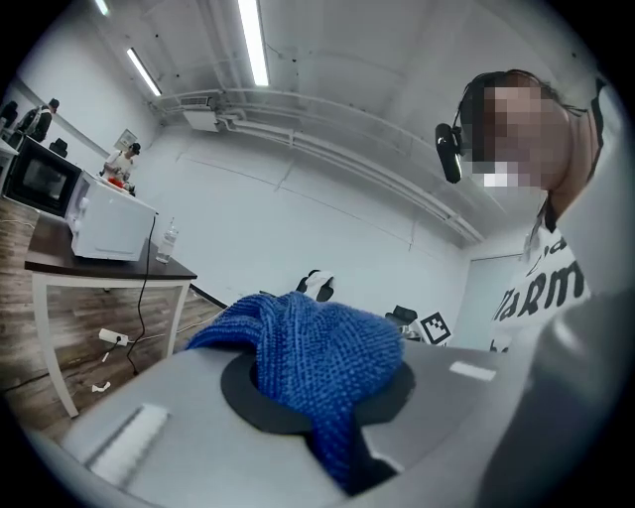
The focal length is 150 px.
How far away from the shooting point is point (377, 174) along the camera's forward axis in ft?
6.563

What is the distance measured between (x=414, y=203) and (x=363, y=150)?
1.430 meters

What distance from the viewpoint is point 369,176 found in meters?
2.094

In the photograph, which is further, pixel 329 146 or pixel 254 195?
pixel 254 195

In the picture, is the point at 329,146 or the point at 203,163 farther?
the point at 203,163

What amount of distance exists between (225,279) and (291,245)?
115.7cm

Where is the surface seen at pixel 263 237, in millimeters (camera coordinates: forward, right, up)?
(2241, -771, 200)

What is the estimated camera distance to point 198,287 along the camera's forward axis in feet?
6.727

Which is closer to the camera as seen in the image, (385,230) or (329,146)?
(329,146)

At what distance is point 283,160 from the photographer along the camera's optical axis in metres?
2.470

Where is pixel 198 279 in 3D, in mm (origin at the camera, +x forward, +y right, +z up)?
(2068, -1860, -470)

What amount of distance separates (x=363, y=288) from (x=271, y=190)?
220.3 centimetres

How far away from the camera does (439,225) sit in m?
2.536

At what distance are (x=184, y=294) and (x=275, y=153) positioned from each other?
9.028ft

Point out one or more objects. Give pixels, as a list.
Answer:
- cloth (317, 362)

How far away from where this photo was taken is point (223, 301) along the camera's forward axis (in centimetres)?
205.9

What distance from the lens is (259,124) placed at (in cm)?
186.8

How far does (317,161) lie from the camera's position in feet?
8.273
